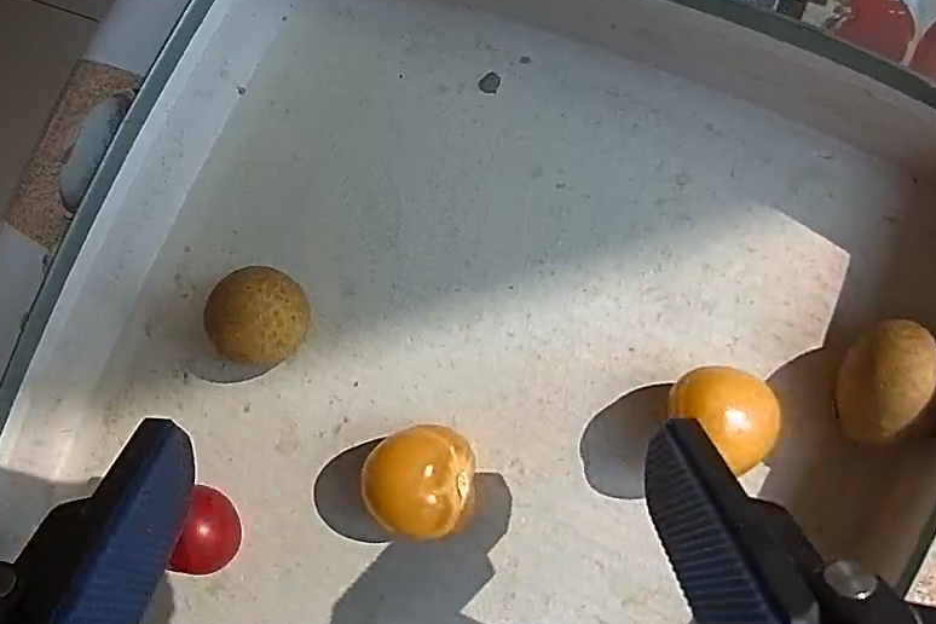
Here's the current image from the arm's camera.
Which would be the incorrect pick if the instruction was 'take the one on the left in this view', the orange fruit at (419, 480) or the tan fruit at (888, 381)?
the tan fruit
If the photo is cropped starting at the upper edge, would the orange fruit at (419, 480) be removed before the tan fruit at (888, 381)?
no
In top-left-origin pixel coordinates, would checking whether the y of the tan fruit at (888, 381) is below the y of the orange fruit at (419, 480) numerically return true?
yes
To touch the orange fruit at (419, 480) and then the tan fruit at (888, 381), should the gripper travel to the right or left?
right
